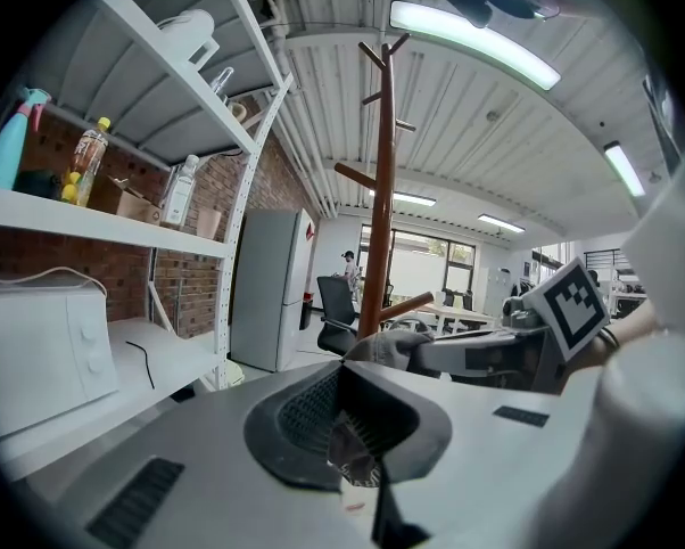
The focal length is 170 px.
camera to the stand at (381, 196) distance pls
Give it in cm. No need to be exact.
26 cm
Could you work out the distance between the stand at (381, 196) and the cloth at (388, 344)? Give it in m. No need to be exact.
0.22 m
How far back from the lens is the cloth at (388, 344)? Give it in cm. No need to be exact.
15 cm
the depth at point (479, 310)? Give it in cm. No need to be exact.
375 cm
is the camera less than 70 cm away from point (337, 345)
no
